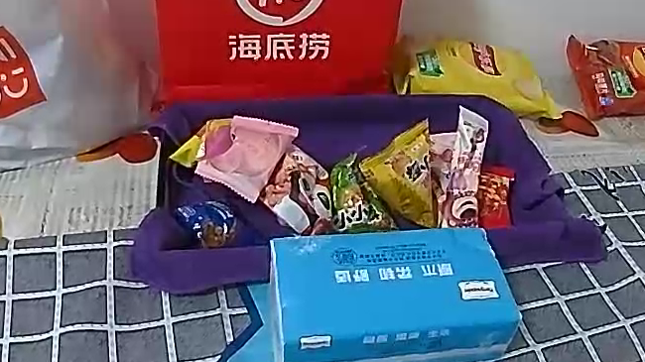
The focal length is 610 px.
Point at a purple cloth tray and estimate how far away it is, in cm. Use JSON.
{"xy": [342, 124], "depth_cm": 60.0}
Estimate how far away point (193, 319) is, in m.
0.41
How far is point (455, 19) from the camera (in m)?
0.71
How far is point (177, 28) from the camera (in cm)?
51.5
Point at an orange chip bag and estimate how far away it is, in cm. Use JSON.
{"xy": [623, 78], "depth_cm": 70.7}
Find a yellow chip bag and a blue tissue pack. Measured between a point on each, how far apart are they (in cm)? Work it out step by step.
Yellow chip bag: pixel (397, 173), depth ≈ 46.6 cm
Blue tissue pack: pixel (408, 299), depth ≈ 38.1 cm
Gap across the image ≈ 8.4 cm
Depth gap = 46.6 - 38.1 = 8.5 cm
Straight-line distance = sqrt(gap across the image^2 + depth gap^2) = sqrt(8.4^2 + 8.5^2) = 12.0 cm
